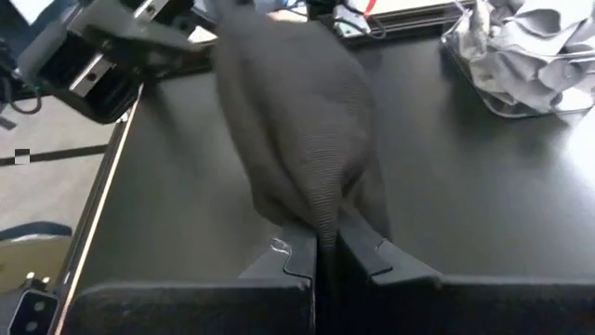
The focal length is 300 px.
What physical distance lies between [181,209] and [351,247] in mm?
355

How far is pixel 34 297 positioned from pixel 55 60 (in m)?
0.25

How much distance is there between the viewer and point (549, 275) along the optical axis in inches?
11.54

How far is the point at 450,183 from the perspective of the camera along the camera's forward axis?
0.37 m

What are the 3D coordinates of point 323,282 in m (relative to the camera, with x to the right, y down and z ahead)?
(0.008, 0.032, 0.081)

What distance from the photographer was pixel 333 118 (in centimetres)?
9.6

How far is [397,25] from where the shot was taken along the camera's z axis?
0.56 metres

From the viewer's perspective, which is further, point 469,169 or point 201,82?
point 201,82

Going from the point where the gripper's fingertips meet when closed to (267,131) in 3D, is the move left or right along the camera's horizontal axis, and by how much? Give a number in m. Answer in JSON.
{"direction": "left", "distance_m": 0.020}

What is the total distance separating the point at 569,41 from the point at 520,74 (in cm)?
5.8

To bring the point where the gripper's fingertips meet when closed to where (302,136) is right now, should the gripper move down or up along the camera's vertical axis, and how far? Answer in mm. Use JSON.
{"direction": "up", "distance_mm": 27}

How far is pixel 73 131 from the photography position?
1.72m

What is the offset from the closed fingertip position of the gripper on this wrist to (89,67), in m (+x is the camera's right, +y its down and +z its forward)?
(-0.146, -0.082, 0.088)

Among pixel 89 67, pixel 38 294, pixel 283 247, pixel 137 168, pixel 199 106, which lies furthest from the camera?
pixel 199 106

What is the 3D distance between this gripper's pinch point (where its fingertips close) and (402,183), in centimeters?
29.1

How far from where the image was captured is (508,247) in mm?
314

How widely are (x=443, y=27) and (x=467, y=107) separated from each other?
7.98 inches

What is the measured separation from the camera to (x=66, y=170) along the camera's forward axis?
1.55 meters

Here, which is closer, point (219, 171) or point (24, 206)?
point (219, 171)

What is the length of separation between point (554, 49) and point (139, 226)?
0.55 metres

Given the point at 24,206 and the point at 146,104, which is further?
the point at 24,206

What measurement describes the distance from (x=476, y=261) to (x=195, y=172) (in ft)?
1.17

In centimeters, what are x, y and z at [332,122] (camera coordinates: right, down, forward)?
(1.2, -1.3, 9.5)

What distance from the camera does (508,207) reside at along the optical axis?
340mm

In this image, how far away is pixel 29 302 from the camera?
0.960 ft

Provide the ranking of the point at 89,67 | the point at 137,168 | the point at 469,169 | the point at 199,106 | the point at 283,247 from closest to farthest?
1. the point at 283,247
2. the point at 89,67
3. the point at 469,169
4. the point at 137,168
5. the point at 199,106

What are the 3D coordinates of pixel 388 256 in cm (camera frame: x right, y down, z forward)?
(2.0, 2.0, 6.7)
